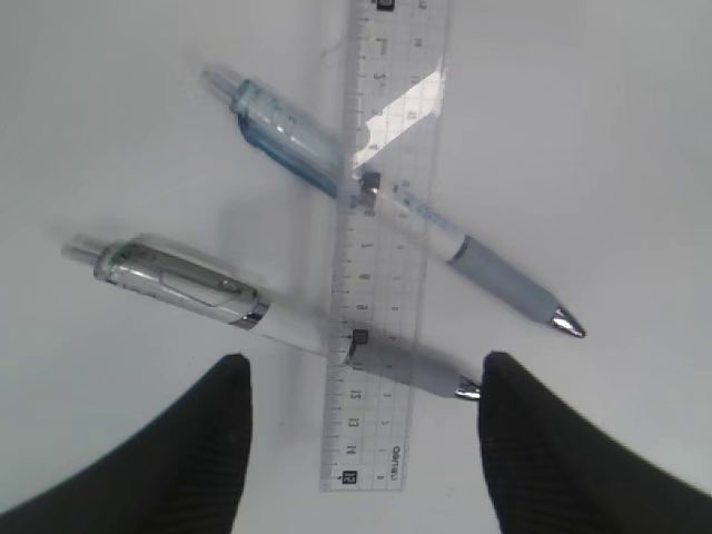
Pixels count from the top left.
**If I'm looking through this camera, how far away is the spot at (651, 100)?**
0.176 meters or so.

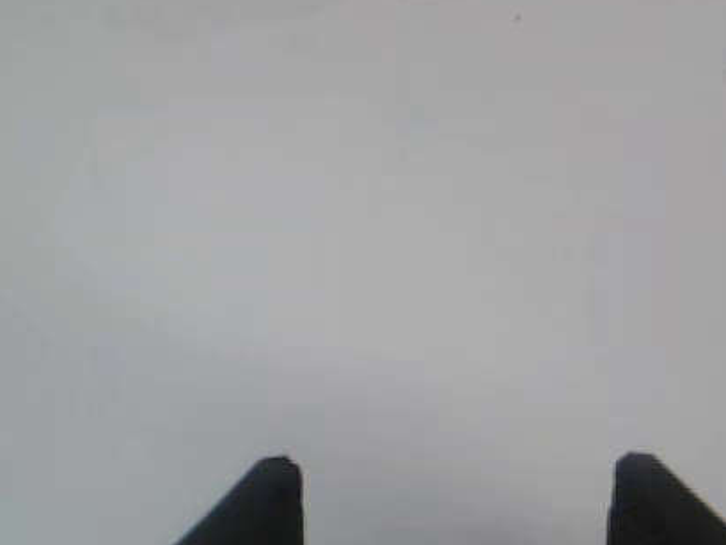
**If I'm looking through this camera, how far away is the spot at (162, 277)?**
0.386 meters or so.

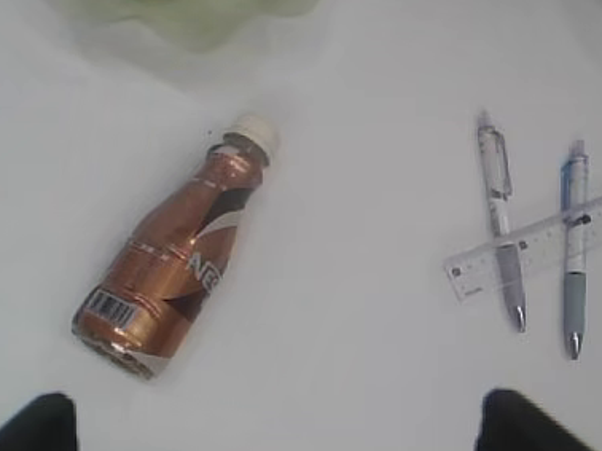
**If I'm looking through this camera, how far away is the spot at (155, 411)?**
0.449 meters or so.

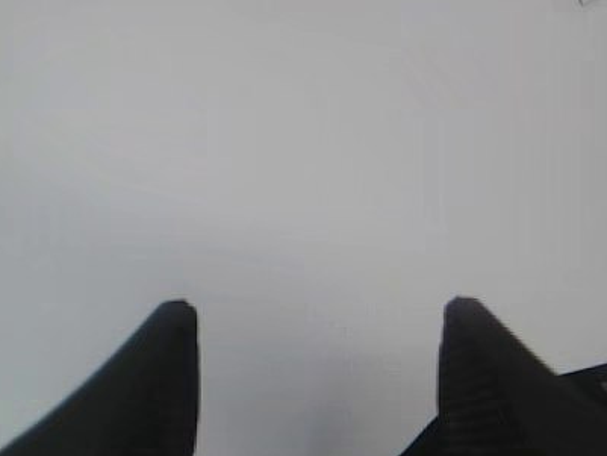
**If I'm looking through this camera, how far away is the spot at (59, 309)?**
0.377 meters or so.

